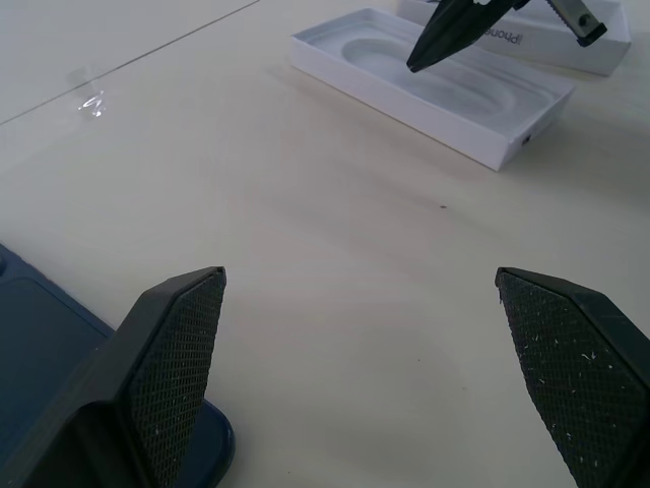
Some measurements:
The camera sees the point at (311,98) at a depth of 27.5 centimetres.
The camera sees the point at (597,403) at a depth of 6.5 centimetres.
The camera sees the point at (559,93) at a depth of 26.4 centimetres.
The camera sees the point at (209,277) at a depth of 9.3 centimetres.
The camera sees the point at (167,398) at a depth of 6.6 centimetres.
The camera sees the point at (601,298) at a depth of 7.3 centimetres.
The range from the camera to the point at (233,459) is 12.5 centimetres.
